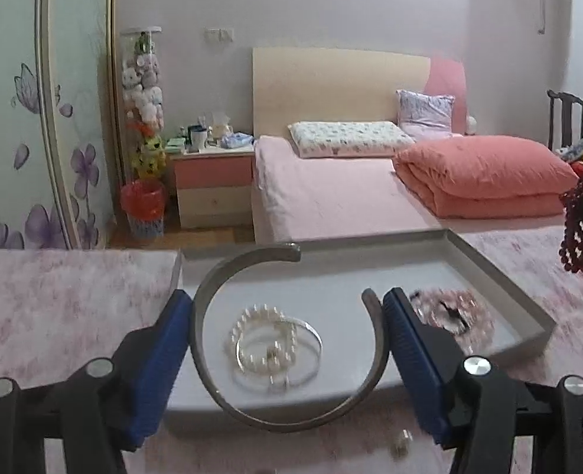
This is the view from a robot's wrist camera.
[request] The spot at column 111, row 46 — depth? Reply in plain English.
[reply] The distance between the lens and the spot at column 111, row 46 is 1.785 metres.
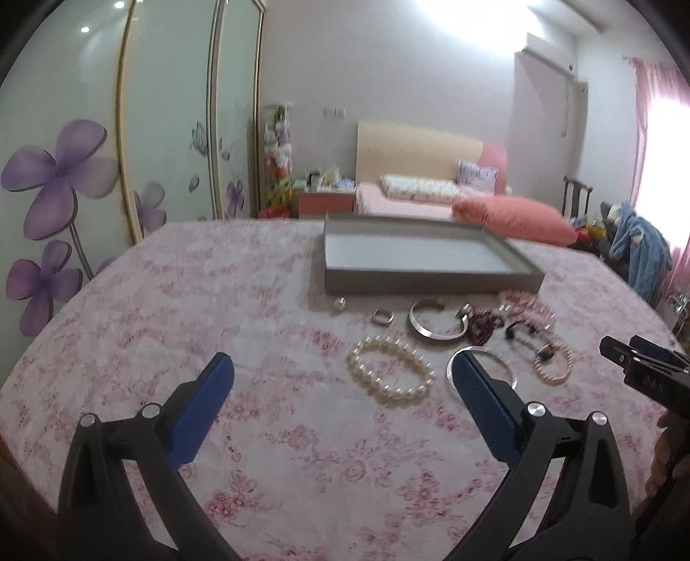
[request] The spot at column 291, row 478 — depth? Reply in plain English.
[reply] The distance between the lens and the spot at column 291, row 478 is 0.130 metres.
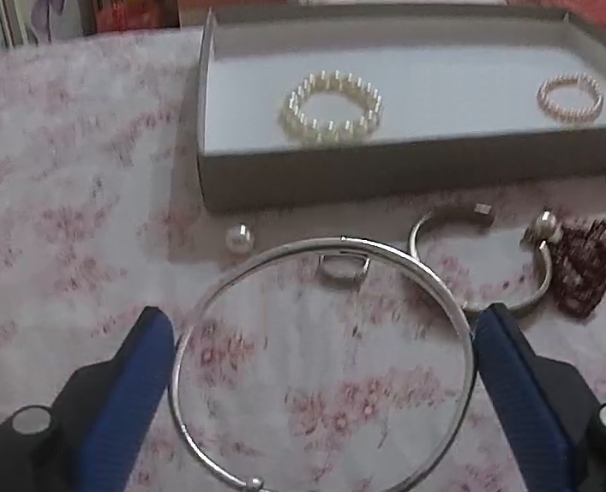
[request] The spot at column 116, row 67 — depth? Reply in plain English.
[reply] The distance between the lens and the spot at column 116, row 67 is 0.387 metres.
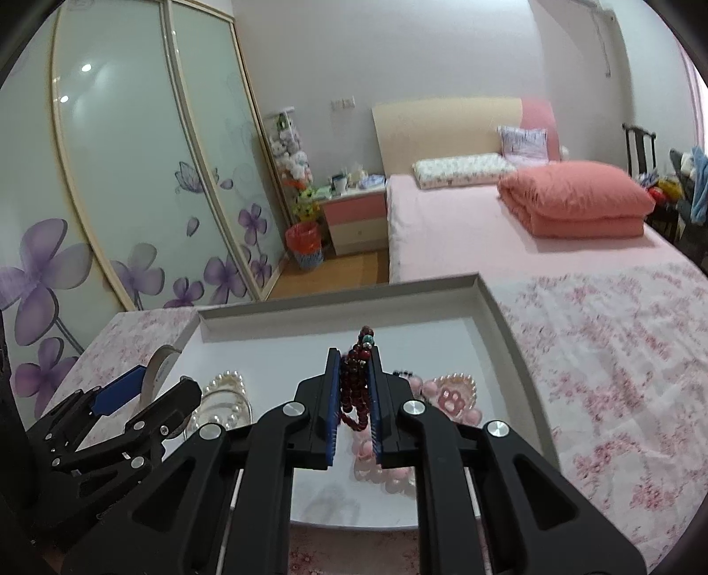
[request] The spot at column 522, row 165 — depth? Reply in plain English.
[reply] The distance between the lens and the spot at column 522, row 165 is 1.419 metres.
